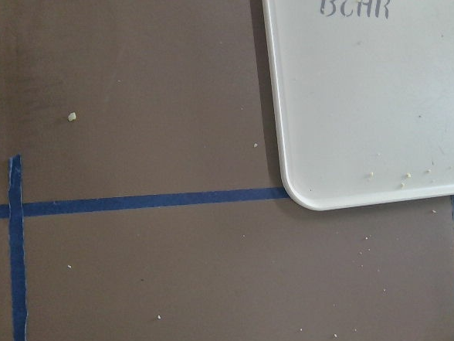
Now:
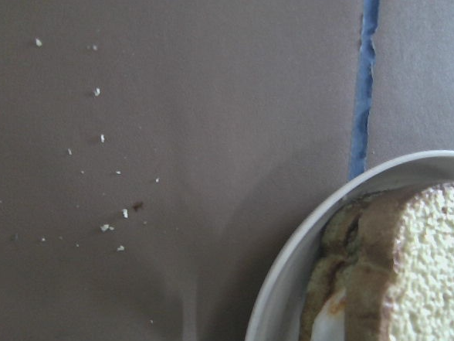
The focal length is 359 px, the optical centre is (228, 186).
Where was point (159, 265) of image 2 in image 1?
out of view
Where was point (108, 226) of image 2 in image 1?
out of view
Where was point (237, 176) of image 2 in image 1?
out of view
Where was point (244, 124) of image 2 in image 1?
out of view
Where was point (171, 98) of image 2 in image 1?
out of view
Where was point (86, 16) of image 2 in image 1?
[353, 318]
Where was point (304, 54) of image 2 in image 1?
[438, 302]
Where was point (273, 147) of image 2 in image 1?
out of view
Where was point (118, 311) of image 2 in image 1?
out of view
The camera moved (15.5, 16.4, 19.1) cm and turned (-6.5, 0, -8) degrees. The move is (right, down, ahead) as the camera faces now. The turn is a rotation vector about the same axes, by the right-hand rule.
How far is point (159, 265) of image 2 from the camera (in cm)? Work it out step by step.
In image 1: out of view, so can't triangulate
Estimated depth: about 16.1 cm
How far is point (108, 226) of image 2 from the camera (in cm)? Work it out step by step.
In image 1: out of view, so can't triangulate
Estimated depth: about 15.4 cm
